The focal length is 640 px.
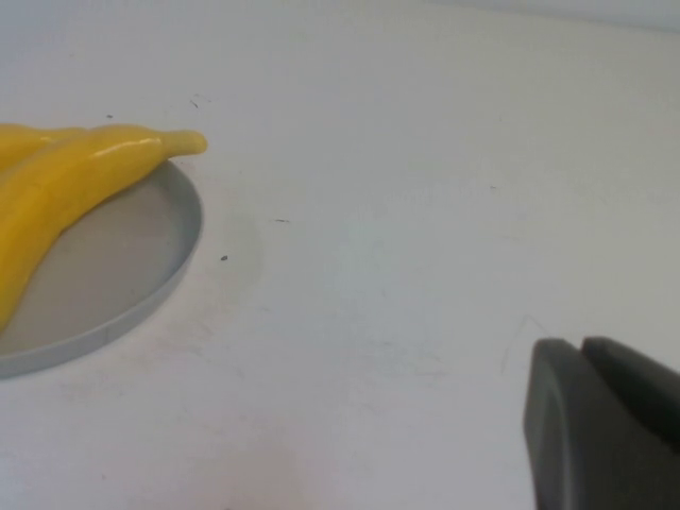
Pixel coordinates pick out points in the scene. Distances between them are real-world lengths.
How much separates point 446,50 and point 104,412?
0.445 metres

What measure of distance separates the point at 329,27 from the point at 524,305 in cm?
36.4

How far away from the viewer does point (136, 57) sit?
1.633ft

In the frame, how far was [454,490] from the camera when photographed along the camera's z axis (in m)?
0.245

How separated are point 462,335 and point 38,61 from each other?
1.231 feet

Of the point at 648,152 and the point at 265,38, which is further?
the point at 265,38

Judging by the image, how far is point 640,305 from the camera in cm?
33.6

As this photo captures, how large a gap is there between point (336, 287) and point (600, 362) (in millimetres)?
224

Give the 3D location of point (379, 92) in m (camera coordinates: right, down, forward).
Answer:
(0.038, -0.131, 0.496)

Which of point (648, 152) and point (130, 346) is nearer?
point (130, 346)

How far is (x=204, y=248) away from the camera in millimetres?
337

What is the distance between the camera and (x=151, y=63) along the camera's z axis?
494 mm

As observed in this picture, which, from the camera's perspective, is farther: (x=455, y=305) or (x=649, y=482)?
(x=455, y=305)

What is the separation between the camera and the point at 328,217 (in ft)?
1.206

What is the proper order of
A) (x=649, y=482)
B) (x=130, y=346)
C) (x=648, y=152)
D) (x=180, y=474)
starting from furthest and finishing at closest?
(x=648, y=152), (x=130, y=346), (x=180, y=474), (x=649, y=482)

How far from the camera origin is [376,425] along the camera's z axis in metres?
0.263

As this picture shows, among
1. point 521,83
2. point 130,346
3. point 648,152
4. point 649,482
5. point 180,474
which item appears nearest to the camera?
point 649,482

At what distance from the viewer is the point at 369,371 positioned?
0.284 meters

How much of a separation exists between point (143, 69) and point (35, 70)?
0.075 m

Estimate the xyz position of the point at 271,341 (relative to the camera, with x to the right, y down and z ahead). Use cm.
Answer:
(-2.7, 3.6, 29.2)

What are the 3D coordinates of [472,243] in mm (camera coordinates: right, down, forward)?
(80, -10, 361)

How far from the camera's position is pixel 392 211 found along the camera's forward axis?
377 millimetres

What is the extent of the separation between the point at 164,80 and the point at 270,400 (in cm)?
29.9
